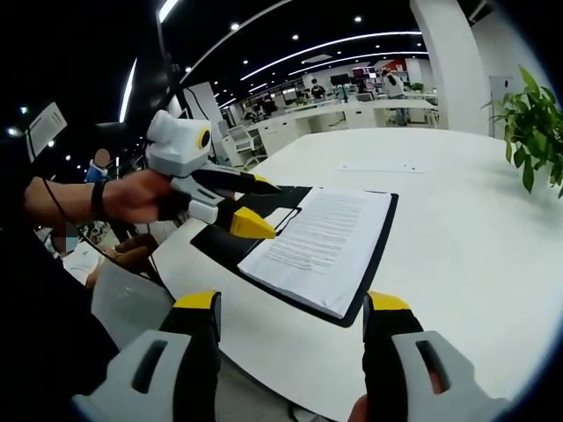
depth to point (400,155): 55.0 cm
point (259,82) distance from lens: 477.0 cm
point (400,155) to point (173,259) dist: 80.9 cm
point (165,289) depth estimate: 35.9 cm
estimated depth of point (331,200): 43.6 cm
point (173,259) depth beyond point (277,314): 20.2 cm
